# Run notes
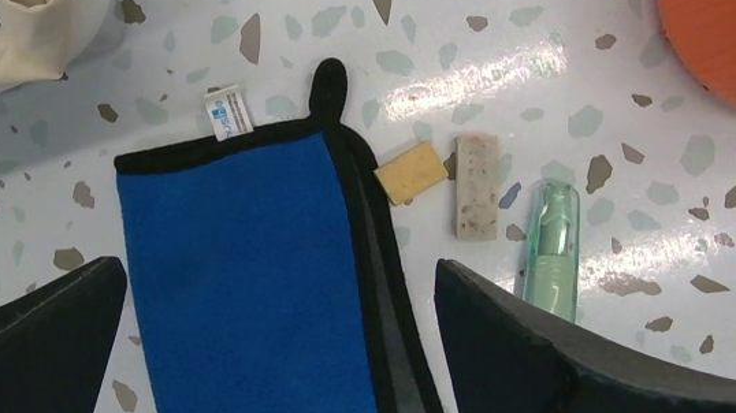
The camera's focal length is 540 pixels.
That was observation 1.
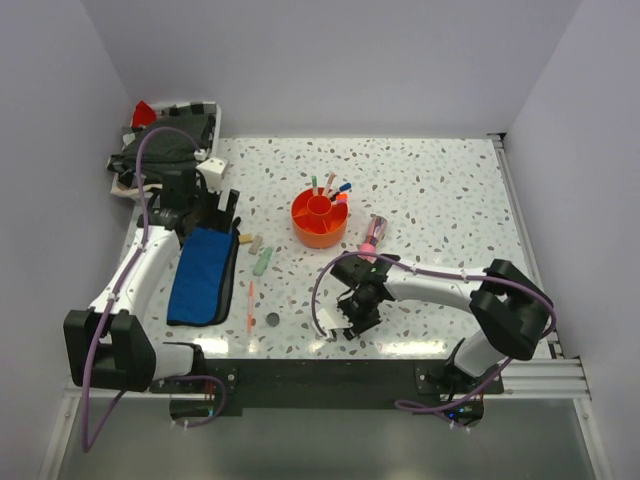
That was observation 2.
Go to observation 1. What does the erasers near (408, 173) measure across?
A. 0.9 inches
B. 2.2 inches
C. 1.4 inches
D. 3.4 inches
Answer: A
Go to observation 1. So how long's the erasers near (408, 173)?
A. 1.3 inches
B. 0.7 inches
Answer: A
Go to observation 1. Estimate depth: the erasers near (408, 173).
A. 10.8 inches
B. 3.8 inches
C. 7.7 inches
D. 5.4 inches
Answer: A
